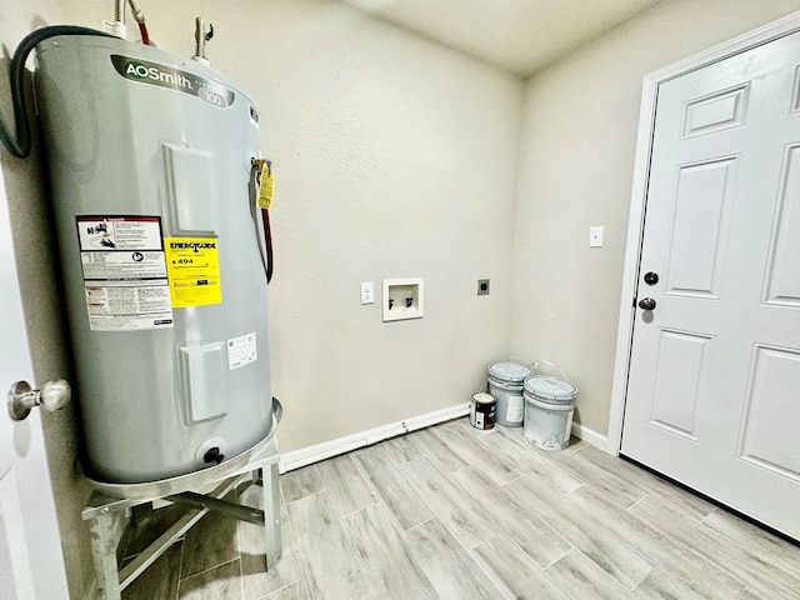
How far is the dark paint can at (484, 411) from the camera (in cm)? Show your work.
Edge pixels: (483, 391), (483, 430)
Physical size ≈ 25.8 cm
Size in the image = 430 - 391 = 39 px
Focal length ≈ 320 px
Depth = focal length * physical size / size in the image = 320 * 25.8 / 39 = 211.7 cm
